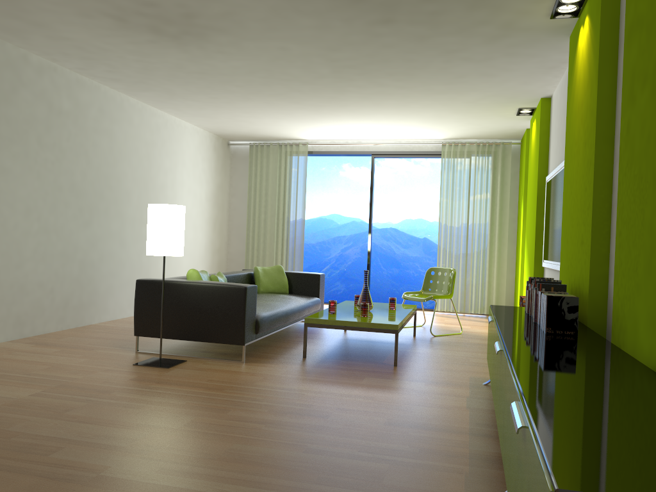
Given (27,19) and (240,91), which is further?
(240,91)

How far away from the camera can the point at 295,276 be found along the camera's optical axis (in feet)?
22.6

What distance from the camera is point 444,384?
4.16 meters

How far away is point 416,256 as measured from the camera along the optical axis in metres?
15.0

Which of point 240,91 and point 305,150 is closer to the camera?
point 240,91

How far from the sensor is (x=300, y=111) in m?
7.13

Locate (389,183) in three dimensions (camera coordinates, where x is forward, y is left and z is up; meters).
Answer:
(15.14, -1.65, 1.66)

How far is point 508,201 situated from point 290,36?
494 centimetres

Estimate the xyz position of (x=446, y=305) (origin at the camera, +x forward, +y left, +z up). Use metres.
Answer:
(8.59, -1.80, -0.91)

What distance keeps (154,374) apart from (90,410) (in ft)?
2.97

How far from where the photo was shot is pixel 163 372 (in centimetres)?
417

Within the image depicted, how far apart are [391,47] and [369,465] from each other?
11.2ft

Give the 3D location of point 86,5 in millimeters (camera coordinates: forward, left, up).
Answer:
(4086, 1739, 1730)

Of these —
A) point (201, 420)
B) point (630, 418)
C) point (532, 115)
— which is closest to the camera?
point (630, 418)

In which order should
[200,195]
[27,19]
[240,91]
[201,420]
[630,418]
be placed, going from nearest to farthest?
[630,418]
[201,420]
[27,19]
[240,91]
[200,195]

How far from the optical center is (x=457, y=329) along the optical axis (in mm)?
6957

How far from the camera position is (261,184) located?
9.37m

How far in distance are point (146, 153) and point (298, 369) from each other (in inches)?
157

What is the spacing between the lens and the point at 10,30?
466 centimetres

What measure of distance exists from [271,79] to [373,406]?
362 centimetres

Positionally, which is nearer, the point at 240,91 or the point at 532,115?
the point at 240,91

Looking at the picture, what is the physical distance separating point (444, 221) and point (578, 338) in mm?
5915

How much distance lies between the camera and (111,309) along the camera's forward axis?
6.56m
